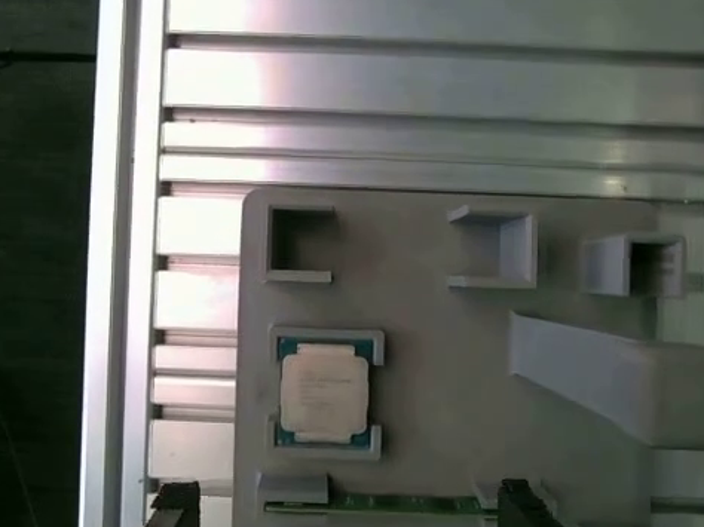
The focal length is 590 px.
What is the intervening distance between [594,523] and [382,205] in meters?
0.20

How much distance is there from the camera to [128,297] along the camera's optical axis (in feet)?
1.02

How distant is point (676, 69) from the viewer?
32.6 centimetres

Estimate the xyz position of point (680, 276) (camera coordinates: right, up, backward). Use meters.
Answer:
(0.150, -0.006, -0.277)

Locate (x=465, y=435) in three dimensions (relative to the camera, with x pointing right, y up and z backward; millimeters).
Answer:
(59, -90, -310)

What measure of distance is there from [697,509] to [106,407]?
0.32 metres

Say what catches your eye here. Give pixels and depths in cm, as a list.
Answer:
- slatted table [434,51]: 31.9 cm
- grey moulded tray [434,331]: 31.0 cm

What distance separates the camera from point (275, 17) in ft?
1.03

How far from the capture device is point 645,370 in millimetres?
175

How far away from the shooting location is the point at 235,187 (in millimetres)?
315

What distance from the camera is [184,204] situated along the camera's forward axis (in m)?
0.31

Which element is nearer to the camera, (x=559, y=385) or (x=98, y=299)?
(x=559, y=385)

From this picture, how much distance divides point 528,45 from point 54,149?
3.521ft

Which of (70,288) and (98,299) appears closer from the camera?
(98,299)

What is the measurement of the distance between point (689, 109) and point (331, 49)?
194 millimetres

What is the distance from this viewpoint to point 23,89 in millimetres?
1137

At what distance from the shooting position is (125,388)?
31.1 cm

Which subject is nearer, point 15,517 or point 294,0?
point 294,0
